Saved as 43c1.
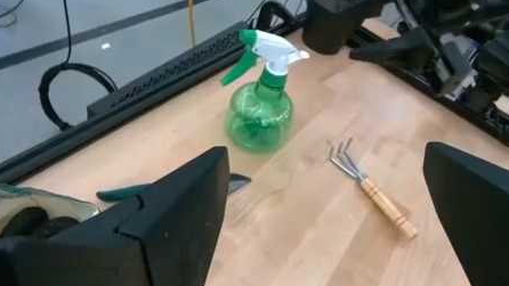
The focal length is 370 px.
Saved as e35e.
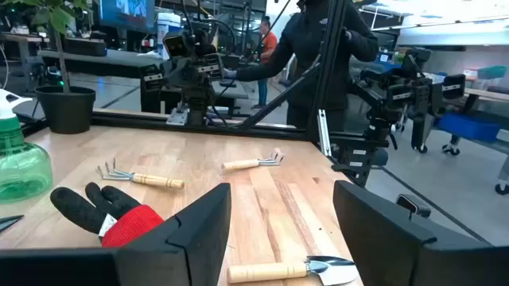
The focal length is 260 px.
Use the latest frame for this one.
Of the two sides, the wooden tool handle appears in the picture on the left.
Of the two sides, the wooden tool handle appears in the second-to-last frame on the right.
